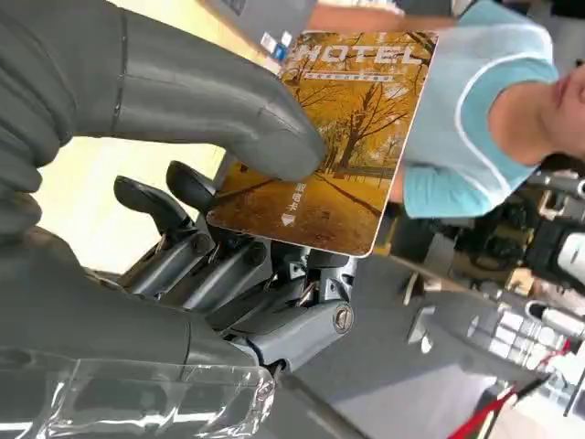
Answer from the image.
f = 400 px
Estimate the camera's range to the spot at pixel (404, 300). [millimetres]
2889 mm.
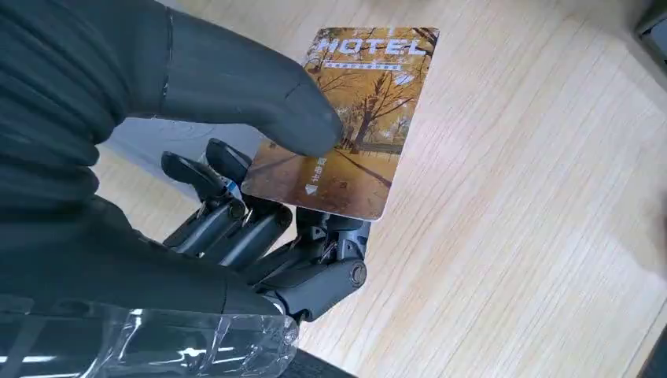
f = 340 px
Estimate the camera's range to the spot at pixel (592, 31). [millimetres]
291 mm.
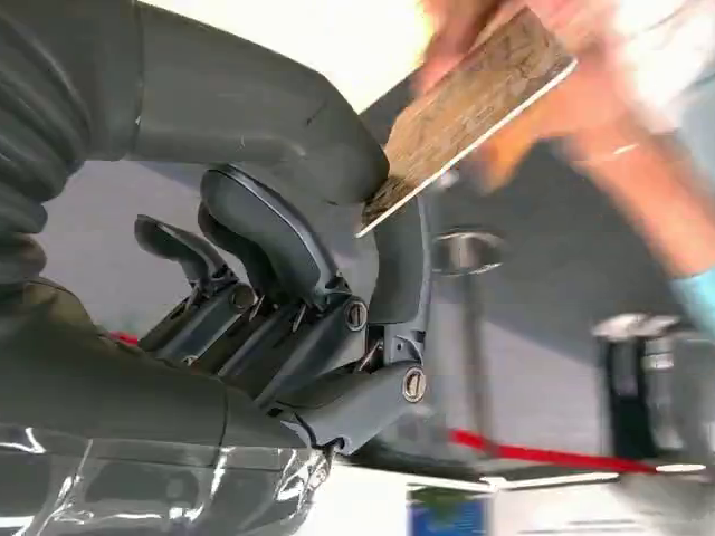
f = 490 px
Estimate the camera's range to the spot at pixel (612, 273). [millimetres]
2247 mm.
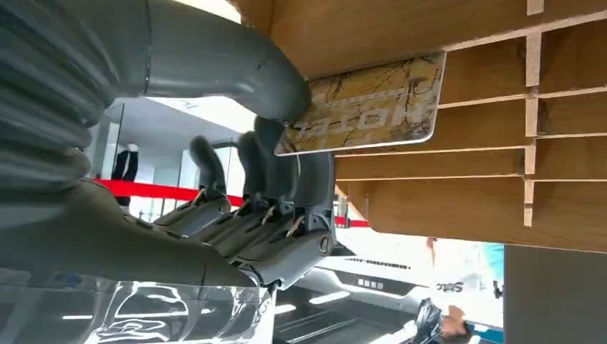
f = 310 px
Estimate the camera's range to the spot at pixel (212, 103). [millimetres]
367 mm.
